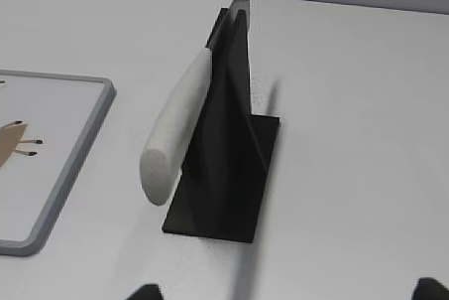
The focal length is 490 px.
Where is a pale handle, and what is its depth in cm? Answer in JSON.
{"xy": [168, 141], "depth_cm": 28.7}
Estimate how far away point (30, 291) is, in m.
0.391
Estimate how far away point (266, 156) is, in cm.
48.2
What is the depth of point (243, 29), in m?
0.418
